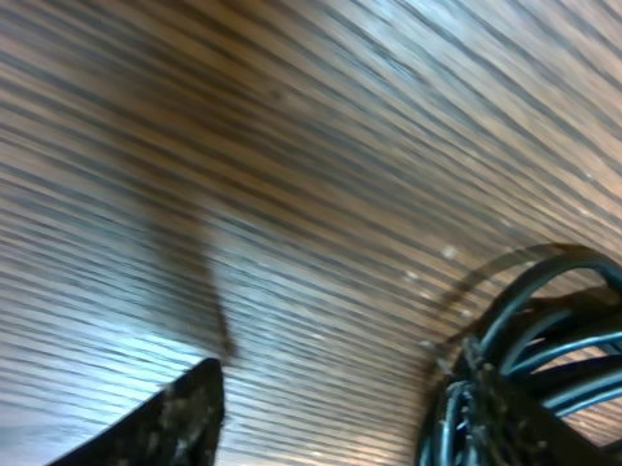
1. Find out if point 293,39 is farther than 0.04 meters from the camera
Yes.
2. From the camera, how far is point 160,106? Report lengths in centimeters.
8 centimeters.
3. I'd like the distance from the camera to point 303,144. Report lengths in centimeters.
8 centimeters.
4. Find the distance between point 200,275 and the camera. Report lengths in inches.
4 inches.
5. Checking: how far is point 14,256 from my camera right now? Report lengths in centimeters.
9 centimeters.
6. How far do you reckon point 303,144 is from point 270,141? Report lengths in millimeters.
6 millimeters.
